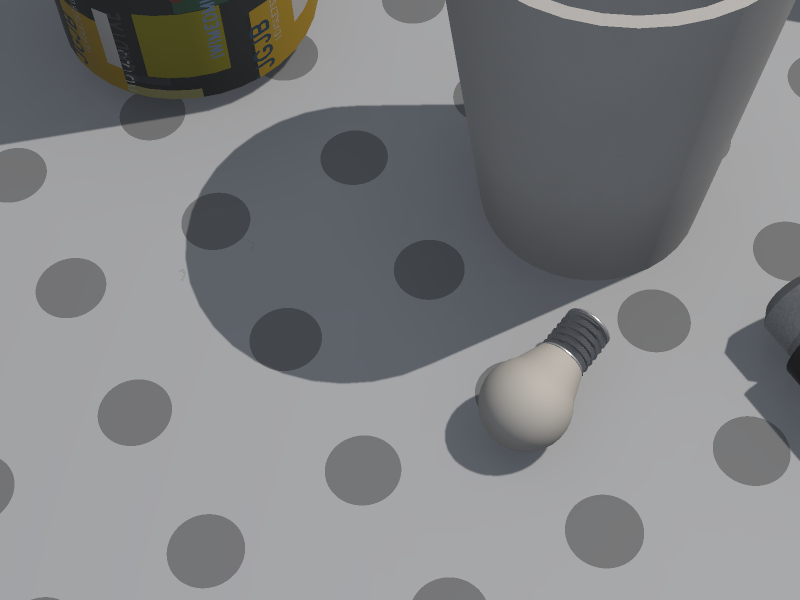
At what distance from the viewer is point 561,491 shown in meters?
0.335

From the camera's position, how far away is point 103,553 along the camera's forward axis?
33.1 cm

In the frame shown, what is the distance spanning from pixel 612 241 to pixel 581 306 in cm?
2.2

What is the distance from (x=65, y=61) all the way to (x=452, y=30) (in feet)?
0.445

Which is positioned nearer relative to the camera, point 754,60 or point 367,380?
point 754,60

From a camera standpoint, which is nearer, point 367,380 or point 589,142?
point 589,142

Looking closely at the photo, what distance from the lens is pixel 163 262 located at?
370mm

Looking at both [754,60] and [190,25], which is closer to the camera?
[754,60]

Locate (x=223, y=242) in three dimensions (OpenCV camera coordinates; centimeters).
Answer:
(-4.4, -1.4, 37.3)

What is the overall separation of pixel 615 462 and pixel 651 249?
0.052 m

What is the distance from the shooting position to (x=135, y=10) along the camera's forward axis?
361 millimetres

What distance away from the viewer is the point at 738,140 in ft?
1.258

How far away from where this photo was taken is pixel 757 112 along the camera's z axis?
38.8 cm

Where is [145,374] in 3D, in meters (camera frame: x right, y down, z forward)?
(-0.060, 0.018, 0.354)

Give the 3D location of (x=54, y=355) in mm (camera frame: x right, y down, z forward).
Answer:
(-83, 13, 357)

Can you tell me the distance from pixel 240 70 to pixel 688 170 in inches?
4.90

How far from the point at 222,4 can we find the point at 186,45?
1.5 centimetres

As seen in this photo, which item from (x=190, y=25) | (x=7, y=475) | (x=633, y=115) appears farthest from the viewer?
(x=190, y=25)

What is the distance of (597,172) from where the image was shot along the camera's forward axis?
316mm

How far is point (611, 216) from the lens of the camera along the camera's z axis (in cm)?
33.3

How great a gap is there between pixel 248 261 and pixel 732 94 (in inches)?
5.06

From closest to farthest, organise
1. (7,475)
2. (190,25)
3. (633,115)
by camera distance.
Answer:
(633,115) → (7,475) → (190,25)

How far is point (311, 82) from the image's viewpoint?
1.306ft
